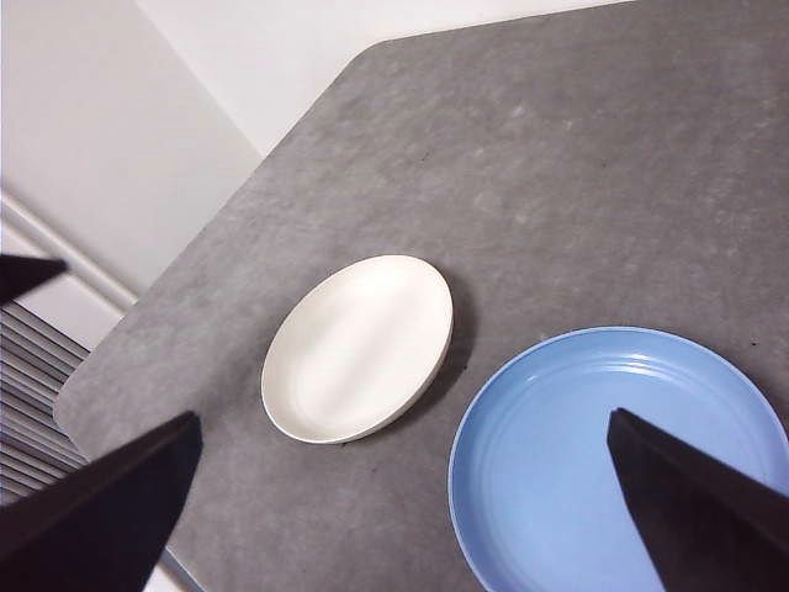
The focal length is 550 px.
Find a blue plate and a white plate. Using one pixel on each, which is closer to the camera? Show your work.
Blue plate: at (540, 518), depth ≈ 35.5 cm
White plate: at (354, 354), depth ≈ 52.0 cm
Comparison: 35.5 < 52.0
Closer: blue plate
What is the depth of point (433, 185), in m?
0.641
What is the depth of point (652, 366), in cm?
37.2
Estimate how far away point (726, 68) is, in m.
0.529
